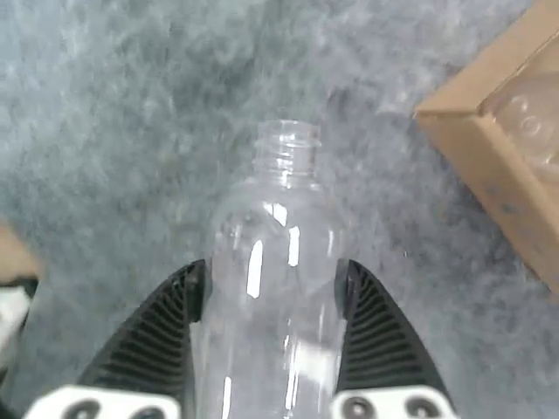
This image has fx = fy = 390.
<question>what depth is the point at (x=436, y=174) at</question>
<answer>Approx. 18.3 cm</answer>
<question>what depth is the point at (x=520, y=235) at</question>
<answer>Approx. 17.3 cm</answer>
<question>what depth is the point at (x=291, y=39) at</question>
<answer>Approx. 16.8 cm</answer>
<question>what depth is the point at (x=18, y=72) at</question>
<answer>Approx. 16.8 cm</answer>
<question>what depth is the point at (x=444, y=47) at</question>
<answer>Approx. 17.2 cm</answer>
